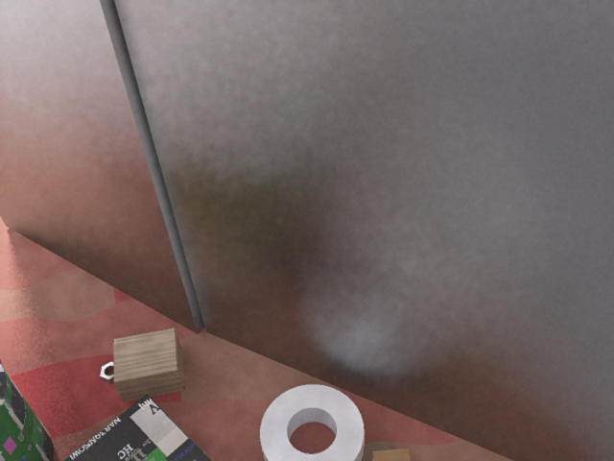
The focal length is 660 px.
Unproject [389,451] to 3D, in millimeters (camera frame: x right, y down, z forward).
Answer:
(50, 135, 407)

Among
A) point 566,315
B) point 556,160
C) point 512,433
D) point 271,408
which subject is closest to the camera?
point 556,160

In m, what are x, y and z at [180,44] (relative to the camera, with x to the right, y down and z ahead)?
(-0.059, -0.087, 0.312)

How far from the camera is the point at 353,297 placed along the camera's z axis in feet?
1.258

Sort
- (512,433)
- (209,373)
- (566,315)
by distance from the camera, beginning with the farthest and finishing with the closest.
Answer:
(209,373) > (512,433) > (566,315)

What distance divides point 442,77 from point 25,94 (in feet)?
0.900

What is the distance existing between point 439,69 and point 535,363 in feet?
0.569

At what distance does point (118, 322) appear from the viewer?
0.515 m

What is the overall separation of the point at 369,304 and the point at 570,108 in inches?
6.89

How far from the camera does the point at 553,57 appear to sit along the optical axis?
231 mm

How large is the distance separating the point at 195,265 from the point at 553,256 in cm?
23.8

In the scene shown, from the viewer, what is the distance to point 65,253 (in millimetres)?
549

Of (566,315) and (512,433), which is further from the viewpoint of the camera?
(512,433)

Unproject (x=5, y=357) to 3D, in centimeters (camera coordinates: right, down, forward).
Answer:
(-22.6, 9.5, 49.7)

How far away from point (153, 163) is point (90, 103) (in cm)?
4.7

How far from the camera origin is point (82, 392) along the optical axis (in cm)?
47.3

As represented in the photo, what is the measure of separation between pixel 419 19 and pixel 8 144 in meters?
0.343

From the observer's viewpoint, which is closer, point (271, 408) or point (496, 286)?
point (496, 286)

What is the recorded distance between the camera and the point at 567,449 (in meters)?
0.386

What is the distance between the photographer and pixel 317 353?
0.447 m

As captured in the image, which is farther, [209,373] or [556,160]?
[209,373]

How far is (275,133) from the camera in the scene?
1.058 ft

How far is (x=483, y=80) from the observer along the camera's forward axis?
0.821ft
